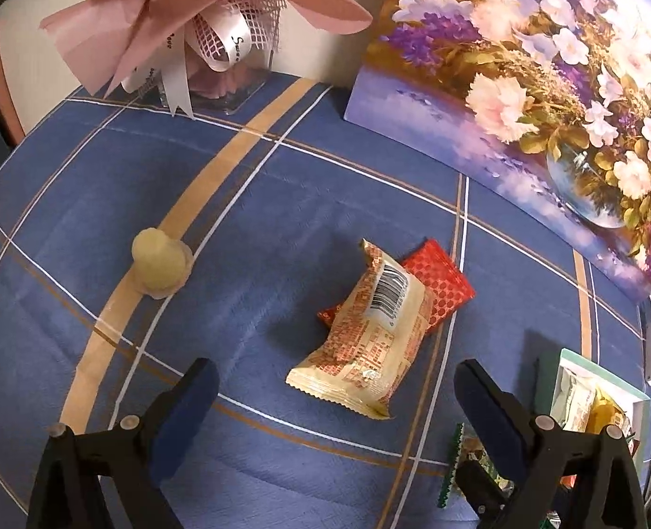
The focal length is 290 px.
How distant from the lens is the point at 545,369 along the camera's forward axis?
0.621 feet

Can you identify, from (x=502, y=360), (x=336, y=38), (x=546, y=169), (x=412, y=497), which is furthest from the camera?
(x=336, y=38)

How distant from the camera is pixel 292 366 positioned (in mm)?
177

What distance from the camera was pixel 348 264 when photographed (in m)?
0.218

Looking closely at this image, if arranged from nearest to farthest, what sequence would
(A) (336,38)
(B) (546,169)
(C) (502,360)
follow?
(C) (502,360)
(B) (546,169)
(A) (336,38)

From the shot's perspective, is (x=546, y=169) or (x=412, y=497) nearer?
(x=412, y=497)

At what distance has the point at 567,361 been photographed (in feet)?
0.630

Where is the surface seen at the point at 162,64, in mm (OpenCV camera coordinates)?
(-150, -185, 186)

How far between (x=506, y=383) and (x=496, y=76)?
290 mm

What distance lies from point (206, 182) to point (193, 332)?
0.132 m

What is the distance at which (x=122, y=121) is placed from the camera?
0.855 feet

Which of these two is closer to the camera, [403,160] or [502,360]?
[502,360]

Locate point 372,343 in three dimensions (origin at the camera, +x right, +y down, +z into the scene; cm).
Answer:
(2.4, 4.0, 14.3)

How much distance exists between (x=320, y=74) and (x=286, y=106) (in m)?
0.093

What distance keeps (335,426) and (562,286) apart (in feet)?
0.980

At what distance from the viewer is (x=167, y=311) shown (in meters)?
0.177

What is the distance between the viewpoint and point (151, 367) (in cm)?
15.8

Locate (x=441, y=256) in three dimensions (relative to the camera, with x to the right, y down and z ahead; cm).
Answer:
(9.7, -0.7, 22.8)

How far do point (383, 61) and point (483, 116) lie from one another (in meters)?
0.119

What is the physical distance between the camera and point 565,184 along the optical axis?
247 mm

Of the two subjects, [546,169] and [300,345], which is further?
[546,169]

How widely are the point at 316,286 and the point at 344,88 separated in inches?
11.71

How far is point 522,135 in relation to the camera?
0.237 meters
